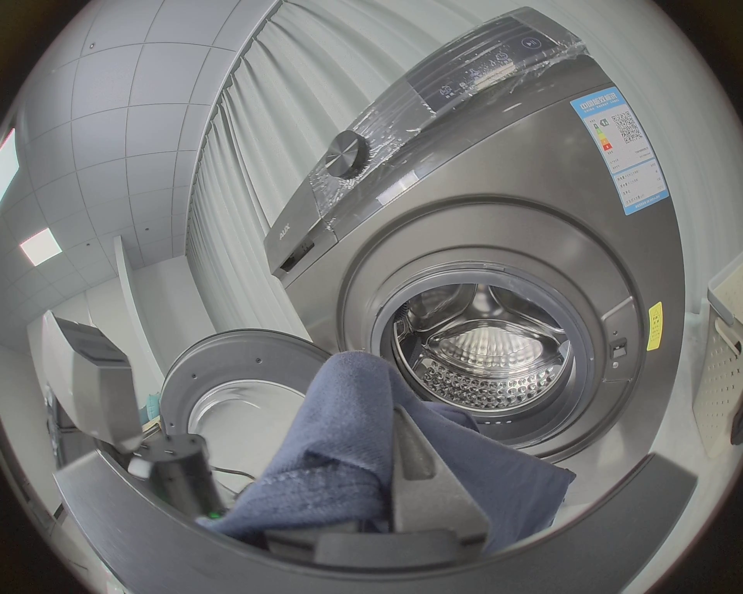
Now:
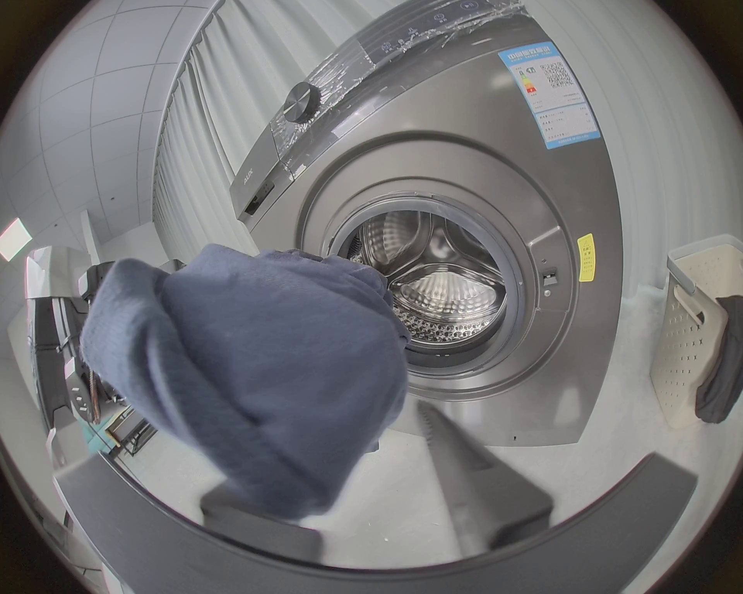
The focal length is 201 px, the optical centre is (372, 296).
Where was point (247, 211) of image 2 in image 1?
[283, 268]
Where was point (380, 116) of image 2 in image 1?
[442, 175]
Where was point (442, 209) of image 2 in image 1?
[514, 283]
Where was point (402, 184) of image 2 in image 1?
[466, 252]
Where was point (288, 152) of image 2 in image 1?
[331, 210]
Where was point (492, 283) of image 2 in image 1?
[538, 336]
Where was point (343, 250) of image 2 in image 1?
[391, 319]
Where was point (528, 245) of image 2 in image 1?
[601, 319]
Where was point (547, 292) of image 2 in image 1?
[615, 364]
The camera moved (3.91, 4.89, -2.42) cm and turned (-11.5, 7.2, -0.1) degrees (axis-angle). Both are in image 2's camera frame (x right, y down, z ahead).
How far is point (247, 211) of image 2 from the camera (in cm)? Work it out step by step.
In image 1: (283, 268)
Lens distortion: too large to triangulate
Depth: about 36.2 cm
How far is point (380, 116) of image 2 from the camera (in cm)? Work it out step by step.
In image 1: (442, 175)
Lens distortion: too large to triangulate
Depth: about 17.8 cm
